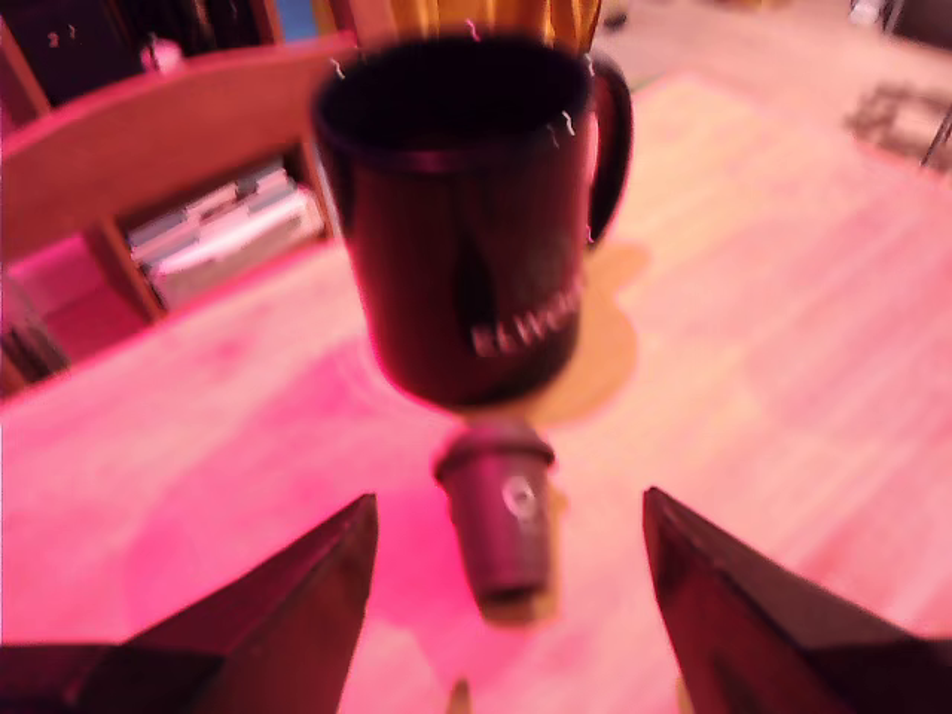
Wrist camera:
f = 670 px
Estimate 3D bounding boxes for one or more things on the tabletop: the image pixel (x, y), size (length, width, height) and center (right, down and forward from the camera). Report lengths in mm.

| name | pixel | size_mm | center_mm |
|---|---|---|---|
| small dark toy cup | [493, 476] | [37, 30, 39] | [6, 46, 183] |

